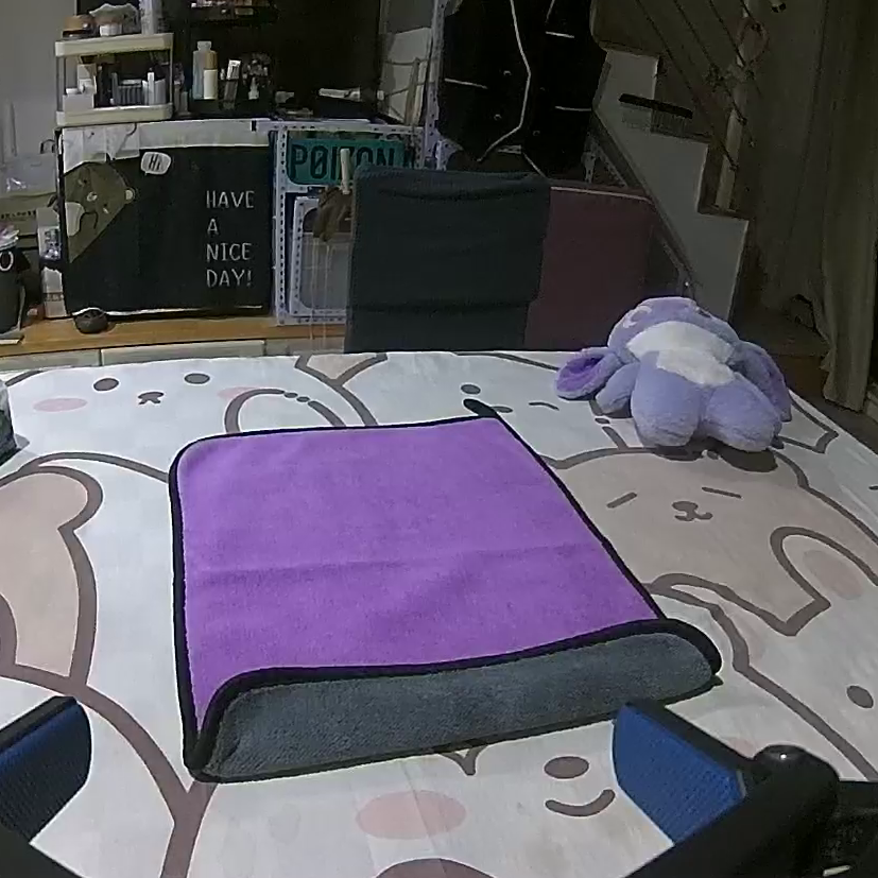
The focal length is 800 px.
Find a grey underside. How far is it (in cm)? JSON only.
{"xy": [303, 725], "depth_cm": 37.5}
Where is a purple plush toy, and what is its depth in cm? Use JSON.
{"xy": [669, 365], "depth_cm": 69.0}
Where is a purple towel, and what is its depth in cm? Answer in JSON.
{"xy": [356, 567], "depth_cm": 50.6}
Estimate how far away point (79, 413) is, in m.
0.682
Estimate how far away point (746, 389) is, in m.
0.656
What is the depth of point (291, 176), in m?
2.081
